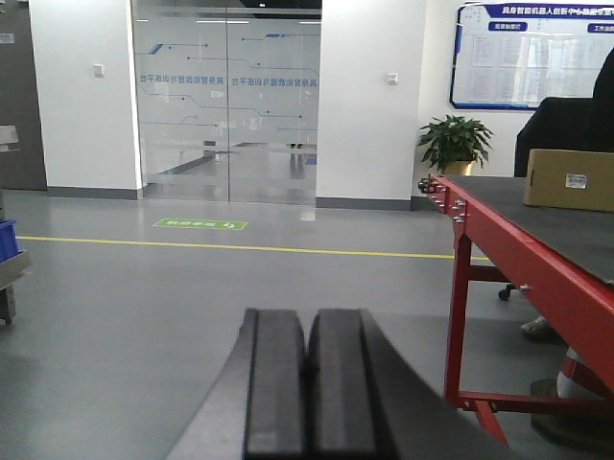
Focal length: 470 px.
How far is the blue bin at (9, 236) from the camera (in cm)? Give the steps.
Actual span ≈ 15.7 cm
Opposite edges: (9, 220), (9, 258)
Span in the image = 258 - 220 = 38 px
Depth = focal length × actual span / span in the image = 470 × 15.7 / 38 = 194.2 cm
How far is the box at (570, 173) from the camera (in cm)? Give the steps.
Actual span ≈ 15.2 cm
Opposite edges: (568, 207), (572, 150)
Span in the image = √((572 - 568)² + (207 - 150)²) = 57 px
Depth = focal length × actual span / span in the image = 470 × 15.2 / 57 = 125.3 cm
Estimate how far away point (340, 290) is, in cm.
254.8
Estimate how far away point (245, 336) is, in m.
0.10
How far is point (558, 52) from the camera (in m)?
4.27
